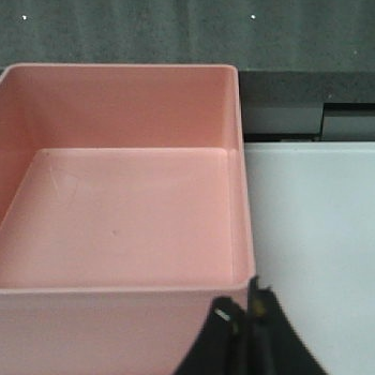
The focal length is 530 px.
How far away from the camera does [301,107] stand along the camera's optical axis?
613mm

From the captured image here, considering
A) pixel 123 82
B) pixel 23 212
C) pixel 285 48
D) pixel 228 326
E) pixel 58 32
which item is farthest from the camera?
pixel 58 32

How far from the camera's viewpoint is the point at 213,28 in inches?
26.40

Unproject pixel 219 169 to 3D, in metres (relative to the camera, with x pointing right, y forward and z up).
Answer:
(0.035, 0.586, 0.021)

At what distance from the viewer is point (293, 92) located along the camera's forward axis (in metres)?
0.593

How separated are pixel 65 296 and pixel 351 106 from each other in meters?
0.424

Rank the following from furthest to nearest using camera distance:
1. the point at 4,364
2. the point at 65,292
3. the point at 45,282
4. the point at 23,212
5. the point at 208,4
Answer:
the point at 208,4
the point at 23,212
the point at 45,282
the point at 4,364
the point at 65,292

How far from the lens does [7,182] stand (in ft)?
1.785

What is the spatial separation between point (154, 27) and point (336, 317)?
43.2 centimetres

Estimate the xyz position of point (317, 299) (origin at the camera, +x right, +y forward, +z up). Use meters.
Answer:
(0.109, 0.435, -0.094)

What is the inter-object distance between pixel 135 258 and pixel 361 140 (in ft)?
1.069

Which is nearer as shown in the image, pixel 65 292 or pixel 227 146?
pixel 65 292

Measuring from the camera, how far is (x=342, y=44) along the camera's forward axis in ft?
2.055

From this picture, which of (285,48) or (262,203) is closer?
(262,203)

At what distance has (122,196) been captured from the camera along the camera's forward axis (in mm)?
552

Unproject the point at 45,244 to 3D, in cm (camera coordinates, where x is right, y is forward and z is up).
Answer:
(-12.9, 50.0, -5.3)

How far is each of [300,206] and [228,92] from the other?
145 millimetres

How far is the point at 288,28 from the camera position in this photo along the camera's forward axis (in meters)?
0.667

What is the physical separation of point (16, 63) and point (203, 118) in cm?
20.9

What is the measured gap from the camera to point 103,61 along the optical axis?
59.9cm

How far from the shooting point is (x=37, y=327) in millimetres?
344

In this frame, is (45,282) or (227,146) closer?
(45,282)

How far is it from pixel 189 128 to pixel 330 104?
16.8cm
